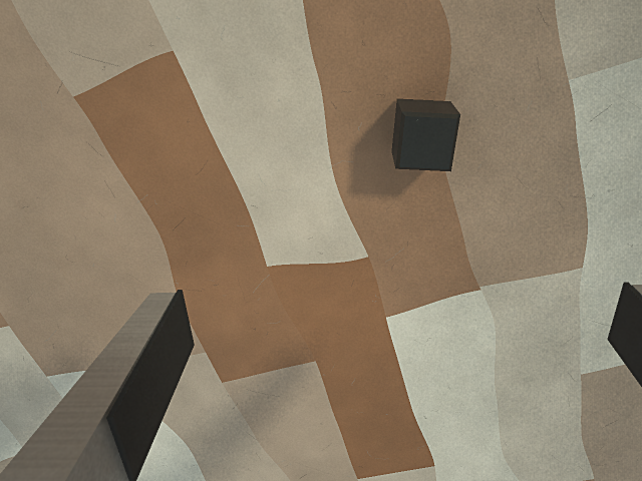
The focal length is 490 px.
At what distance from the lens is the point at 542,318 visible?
23.5 cm

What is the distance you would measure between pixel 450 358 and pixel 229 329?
0.114 metres

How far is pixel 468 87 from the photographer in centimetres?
18.4

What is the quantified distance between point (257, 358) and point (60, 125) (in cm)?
14.1

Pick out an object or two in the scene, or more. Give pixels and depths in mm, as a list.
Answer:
- block [424,134]: 172 mm

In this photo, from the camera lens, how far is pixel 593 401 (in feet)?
0.852

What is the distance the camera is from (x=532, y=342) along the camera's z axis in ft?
0.794

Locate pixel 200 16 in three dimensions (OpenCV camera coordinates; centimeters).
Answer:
(-4.4, -8.1, 17.8)

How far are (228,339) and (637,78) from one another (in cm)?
21.2

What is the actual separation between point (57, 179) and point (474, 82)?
17.6cm

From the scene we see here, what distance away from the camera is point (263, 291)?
235 millimetres

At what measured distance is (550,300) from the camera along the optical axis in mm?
229

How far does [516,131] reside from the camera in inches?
7.53

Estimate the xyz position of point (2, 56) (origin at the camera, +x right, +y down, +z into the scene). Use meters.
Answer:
(-0.120, -0.069, 0.189)

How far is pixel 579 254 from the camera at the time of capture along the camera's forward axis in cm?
21.6
